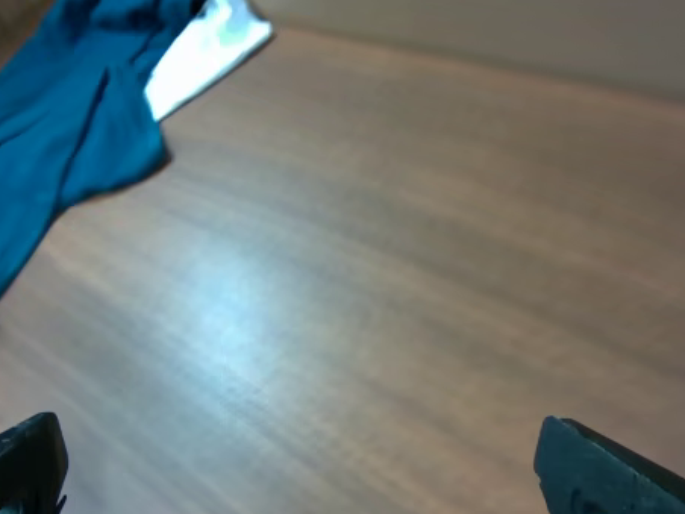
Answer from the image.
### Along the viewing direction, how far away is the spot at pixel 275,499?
Roughly 320 mm from the viewpoint.

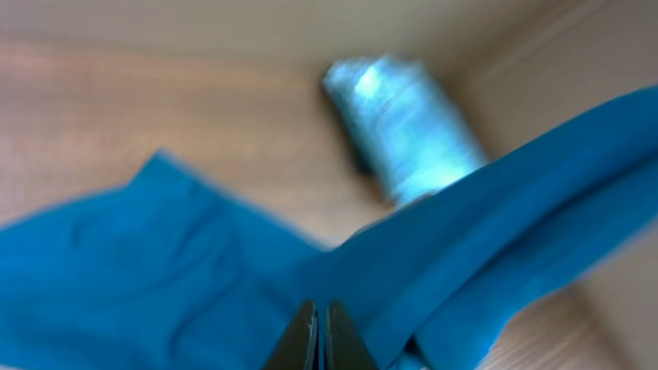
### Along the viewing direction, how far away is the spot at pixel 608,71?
Roughly 701 mm from the viewpoint.

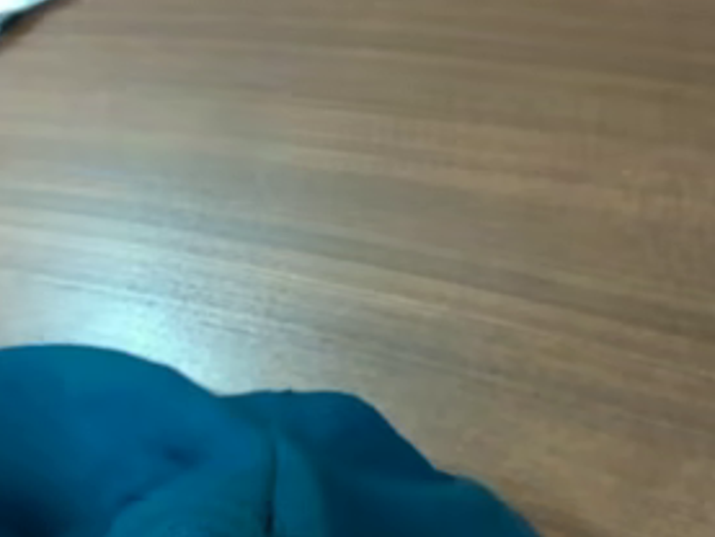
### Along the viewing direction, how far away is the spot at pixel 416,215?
Roughly 448 mm from the viewpoint.

